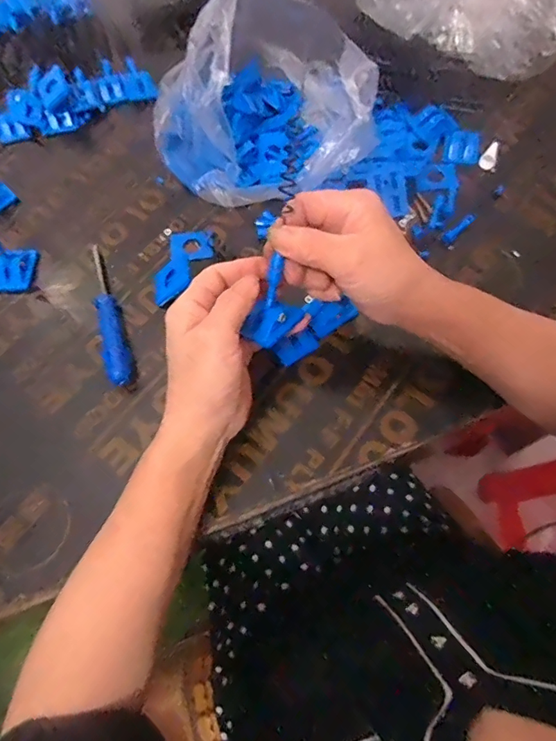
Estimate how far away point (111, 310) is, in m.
0.412
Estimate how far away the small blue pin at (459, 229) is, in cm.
44.9
